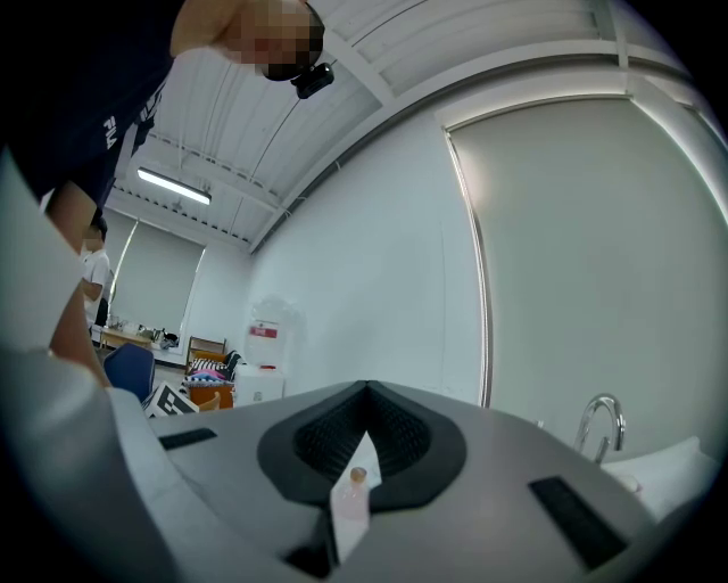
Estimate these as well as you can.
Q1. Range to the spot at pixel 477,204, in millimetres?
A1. Maybe 674mm.

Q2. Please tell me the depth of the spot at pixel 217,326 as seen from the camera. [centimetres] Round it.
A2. Close to 296cm.

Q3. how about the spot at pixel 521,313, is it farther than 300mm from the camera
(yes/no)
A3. yes

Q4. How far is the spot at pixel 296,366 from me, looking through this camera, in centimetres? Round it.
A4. I'd estimate 97cm.

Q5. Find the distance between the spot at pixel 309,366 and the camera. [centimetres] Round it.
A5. The depth is 87cm.

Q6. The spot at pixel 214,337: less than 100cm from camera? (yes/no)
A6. no

